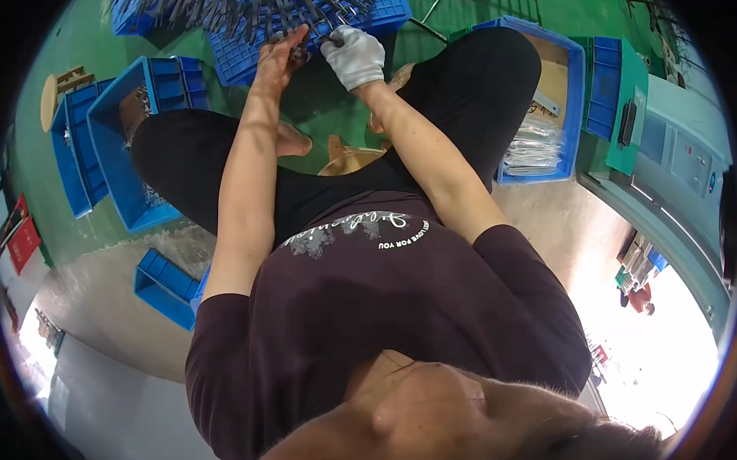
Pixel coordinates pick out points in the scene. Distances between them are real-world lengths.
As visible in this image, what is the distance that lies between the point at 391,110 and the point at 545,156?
0.474m

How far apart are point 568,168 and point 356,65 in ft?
2.102

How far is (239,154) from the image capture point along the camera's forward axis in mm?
291

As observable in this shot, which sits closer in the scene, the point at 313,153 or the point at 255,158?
the point at 255,158

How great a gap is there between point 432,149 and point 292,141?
0.405 m

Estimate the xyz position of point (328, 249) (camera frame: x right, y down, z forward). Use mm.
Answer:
(-36, 18, 218)

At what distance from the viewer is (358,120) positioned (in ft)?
2.177

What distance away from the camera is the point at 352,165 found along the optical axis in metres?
0.486

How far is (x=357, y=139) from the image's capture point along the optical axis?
2.276ft

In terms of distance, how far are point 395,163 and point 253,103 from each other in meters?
0.251

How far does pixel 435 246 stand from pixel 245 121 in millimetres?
305

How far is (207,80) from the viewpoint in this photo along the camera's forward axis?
19.66 inches

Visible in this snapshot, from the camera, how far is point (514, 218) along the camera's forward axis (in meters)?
0.970

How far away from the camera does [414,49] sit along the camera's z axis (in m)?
0.556

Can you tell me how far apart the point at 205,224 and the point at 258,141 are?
183mm

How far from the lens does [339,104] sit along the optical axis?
0.626 meters

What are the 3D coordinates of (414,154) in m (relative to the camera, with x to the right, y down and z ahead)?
(0.063, -0.104, 0.318)

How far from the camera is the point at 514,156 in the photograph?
49.4 cm

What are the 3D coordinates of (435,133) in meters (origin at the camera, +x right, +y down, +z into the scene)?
(0.092, -0.132, 0.307)
